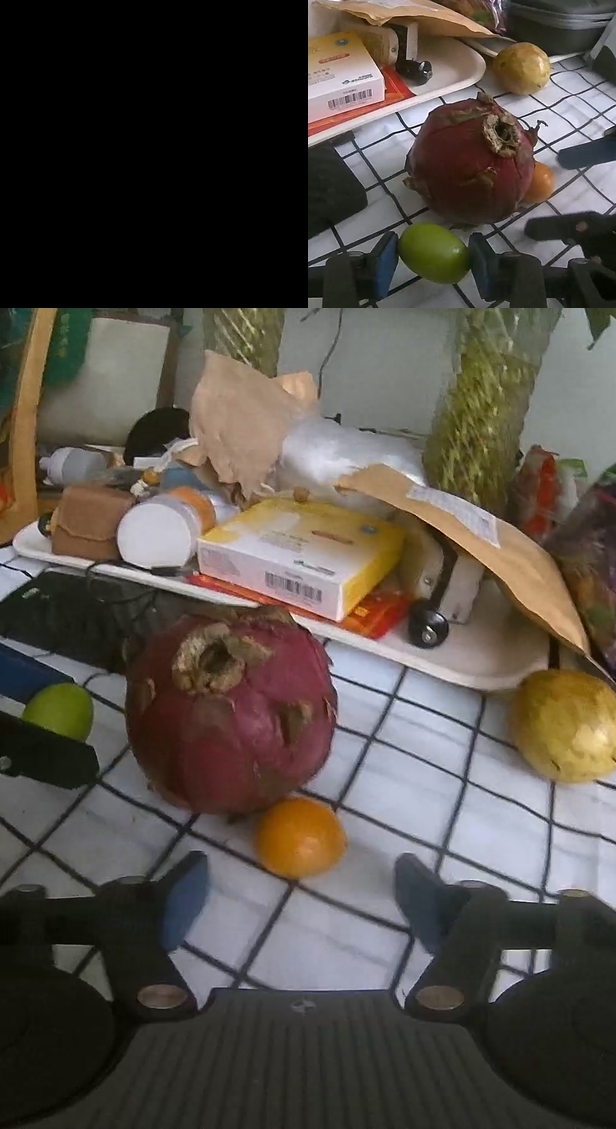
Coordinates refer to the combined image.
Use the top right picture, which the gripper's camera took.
Camera distance of the grey case @ (559, 14), in mm? Roughly is fine. 311 mm
Let me know whether the big dark red dragon fruit @ (473, 165) exceeds 200 mm in width. (Y/N) N
